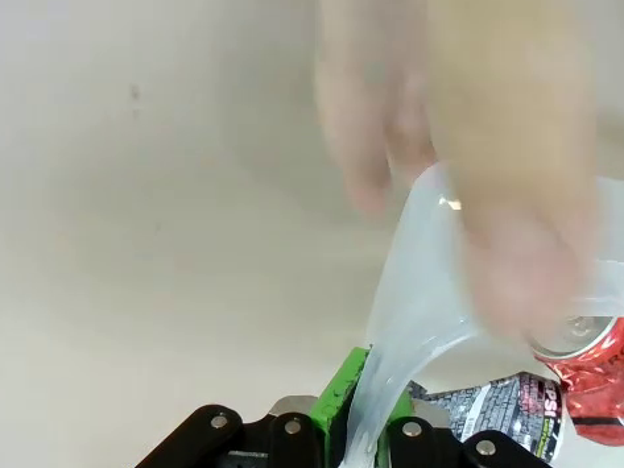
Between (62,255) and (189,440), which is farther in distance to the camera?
(62,255)

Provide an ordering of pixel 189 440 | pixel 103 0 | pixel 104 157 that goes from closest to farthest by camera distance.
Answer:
pixel 189 440 < pixel 103 0 < pixel 104 157

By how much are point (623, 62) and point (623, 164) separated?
0.077 m

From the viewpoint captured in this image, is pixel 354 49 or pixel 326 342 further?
pixel 326 342

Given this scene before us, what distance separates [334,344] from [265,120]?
174 millimetres

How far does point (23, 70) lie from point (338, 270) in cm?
25.8

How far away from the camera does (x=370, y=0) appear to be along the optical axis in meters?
0.255

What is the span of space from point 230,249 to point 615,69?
11.75 inches

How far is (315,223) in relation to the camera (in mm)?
315

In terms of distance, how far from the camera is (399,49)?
26.7 centimetres

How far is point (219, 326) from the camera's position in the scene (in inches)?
13.63

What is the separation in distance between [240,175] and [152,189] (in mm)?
60

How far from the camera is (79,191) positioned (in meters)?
0.300

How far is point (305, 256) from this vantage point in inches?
12.79

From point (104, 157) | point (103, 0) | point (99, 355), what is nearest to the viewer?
point (103, 0)

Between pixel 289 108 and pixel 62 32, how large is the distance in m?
0.156

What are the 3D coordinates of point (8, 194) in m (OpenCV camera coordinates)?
(-0.220, -0.031, 0.298)

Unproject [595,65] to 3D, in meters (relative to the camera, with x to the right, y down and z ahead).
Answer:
(0.190, -0.118, 0.272)

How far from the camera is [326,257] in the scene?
0.326 metres

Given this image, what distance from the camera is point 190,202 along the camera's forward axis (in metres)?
0.307

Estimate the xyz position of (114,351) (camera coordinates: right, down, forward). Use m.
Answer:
(-0.159, 0.092, 0.353)

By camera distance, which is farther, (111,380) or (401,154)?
(111,380)

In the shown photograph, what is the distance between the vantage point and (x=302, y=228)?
0.317 meters
